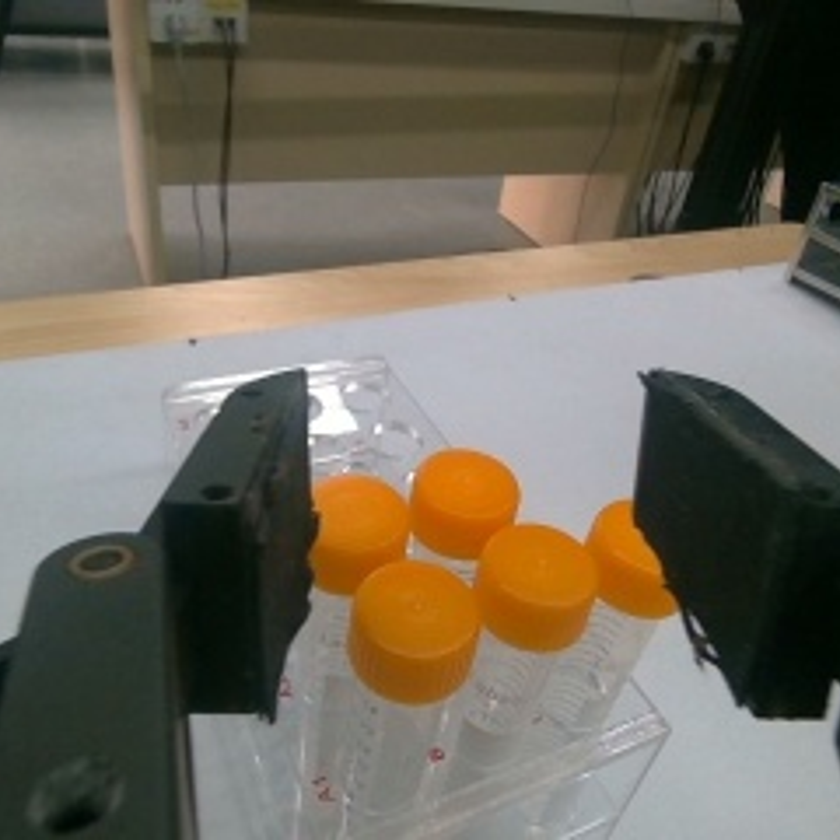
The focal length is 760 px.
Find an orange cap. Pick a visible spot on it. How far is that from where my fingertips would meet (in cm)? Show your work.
Where the fingertips would meet: at (465, 433), depth ≈ 11.2 cm
Orange cap: at (418, 621), depth ≈ 12.0 cm
Ahead = object depth − fingertip depth = 12.0 − 11.2 = 0.8 cm
Right of the fingertips ≈ -0.7 cm
Down from the fingertips ≈ 3.0 cm
Distance = √(ahead² + right² + down²) = √(0.8² + (-0.7)² + 3.0²) = 3.2 cm
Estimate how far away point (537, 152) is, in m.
1.697
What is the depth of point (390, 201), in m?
2.416
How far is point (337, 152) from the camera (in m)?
1.555
